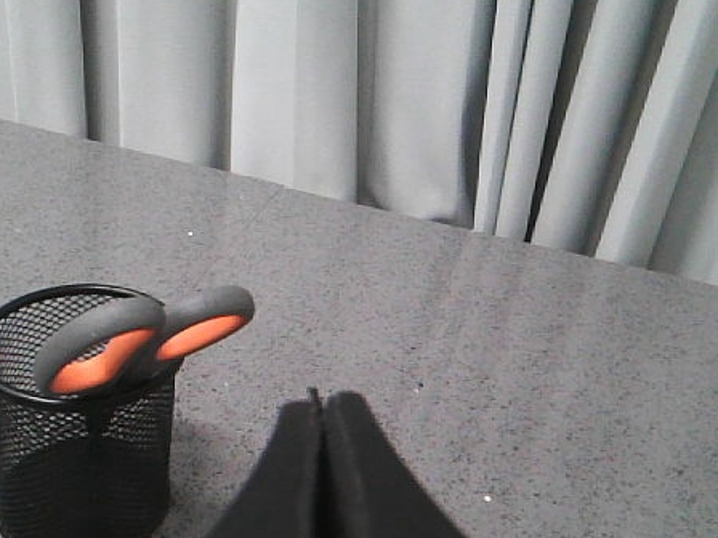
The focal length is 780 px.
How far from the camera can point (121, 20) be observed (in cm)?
72.5

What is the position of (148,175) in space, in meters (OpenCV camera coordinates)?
(-0.199, -0.089, 0.732)

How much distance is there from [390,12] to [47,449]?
1.639 feet

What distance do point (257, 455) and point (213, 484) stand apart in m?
0.03

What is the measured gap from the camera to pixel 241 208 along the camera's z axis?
69.7 cm

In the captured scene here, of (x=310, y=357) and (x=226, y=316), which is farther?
(x=310, y=357)

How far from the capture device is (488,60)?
2.227ft

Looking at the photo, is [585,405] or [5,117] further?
[5,117]

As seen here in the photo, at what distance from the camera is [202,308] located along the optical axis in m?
0.28

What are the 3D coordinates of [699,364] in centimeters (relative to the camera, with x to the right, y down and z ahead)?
(24.4, 6.8, 58.1)

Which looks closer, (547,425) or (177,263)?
(547,425)

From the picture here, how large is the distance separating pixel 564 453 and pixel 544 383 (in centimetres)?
6.7

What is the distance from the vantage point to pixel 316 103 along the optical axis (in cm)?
71.3

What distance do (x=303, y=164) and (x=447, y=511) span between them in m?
0.41

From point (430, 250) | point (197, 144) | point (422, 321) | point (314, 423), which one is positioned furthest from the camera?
point (197, 144)

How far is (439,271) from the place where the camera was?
0.65 m

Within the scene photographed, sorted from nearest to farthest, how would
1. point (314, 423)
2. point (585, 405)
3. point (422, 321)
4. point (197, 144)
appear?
point (314, 423), point (585, 405), point (422, 321), point (197, 144)

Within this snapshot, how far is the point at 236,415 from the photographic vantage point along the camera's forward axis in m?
0.46

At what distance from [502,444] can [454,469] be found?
41 millimetres

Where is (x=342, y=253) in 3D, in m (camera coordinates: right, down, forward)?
(-0.014, -0.013, 0.650)

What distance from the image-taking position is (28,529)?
0.35 metres

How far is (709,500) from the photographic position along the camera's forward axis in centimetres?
45.7

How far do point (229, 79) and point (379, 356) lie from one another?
367mm
